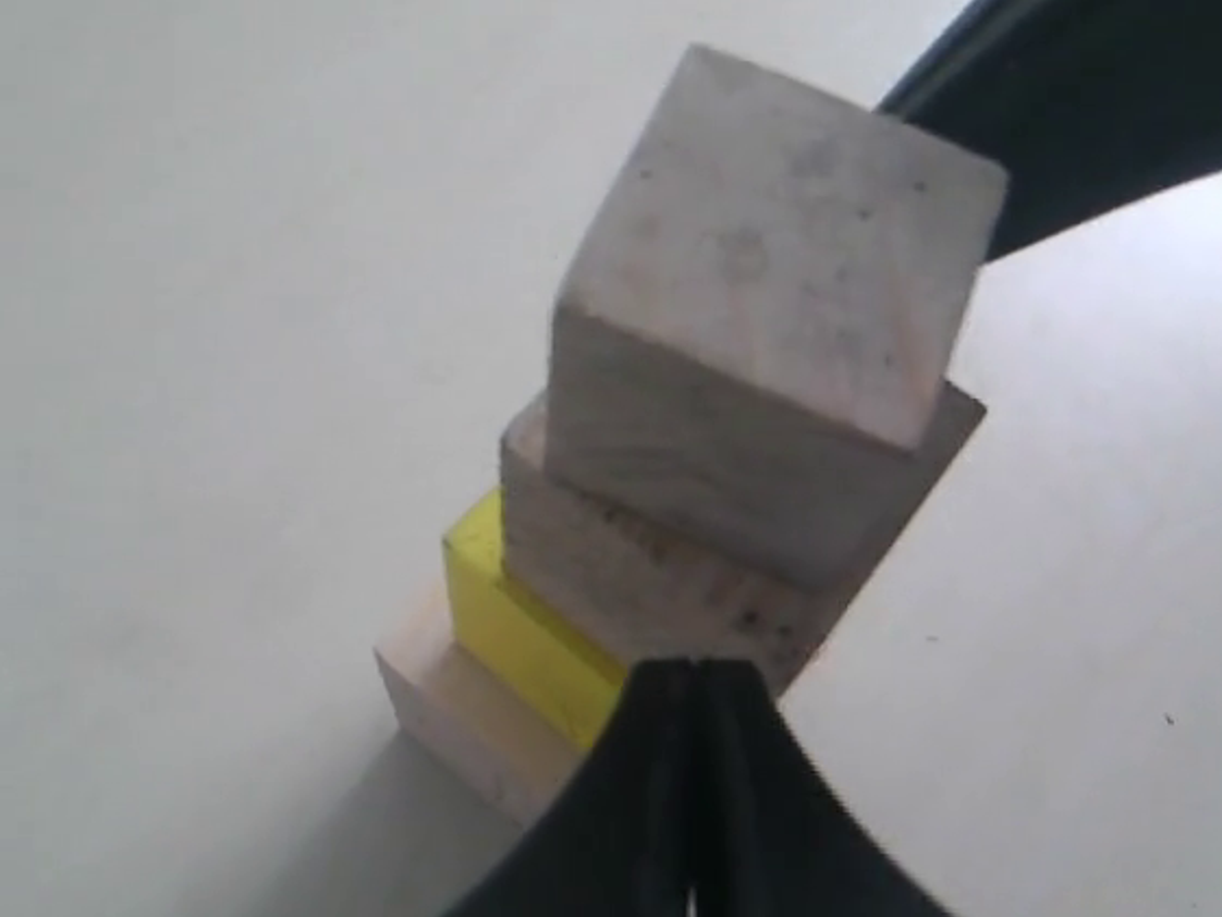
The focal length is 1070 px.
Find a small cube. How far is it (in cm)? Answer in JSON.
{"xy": [767, 286], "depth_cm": 10.6}
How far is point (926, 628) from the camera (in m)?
0.343
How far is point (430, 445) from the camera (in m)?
0.342
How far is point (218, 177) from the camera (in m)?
0.377
